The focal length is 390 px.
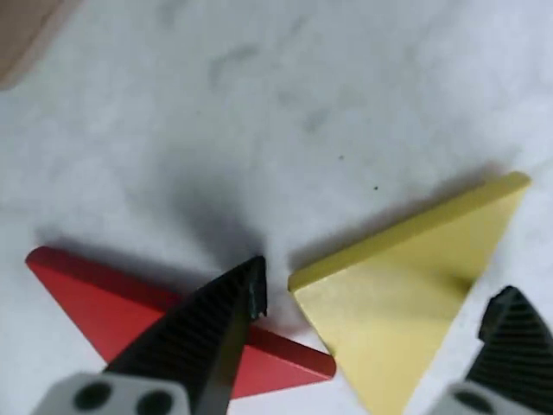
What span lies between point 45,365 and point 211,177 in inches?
3.81

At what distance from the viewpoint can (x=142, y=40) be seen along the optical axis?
95 millimetres

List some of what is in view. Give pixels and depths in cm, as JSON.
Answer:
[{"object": "red triangle", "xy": [91, 298], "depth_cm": 11.6}, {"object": "yellow triangle", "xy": [402, 322], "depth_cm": 12.3}]

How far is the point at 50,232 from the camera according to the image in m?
0.116

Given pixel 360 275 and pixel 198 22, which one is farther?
pixel 360 275

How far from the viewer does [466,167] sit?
112 millimetres

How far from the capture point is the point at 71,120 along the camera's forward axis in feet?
0.337

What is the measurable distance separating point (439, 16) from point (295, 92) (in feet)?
0.127

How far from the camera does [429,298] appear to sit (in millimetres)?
119

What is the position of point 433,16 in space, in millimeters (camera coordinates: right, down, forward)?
(39, -45, 95)

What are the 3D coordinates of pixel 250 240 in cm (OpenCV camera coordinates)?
(-0.7, 1.2, 11.9)

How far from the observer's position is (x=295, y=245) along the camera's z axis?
0.396 ft

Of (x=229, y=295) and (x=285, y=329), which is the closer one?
(x=229, y=295)

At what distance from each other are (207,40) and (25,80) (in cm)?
4.7

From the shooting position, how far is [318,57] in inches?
3.86

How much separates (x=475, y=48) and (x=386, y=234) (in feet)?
0.176

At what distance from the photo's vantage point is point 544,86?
4.06 inches

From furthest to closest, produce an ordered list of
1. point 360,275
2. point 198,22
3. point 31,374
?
point 31,374
point 360,275
point 198,22
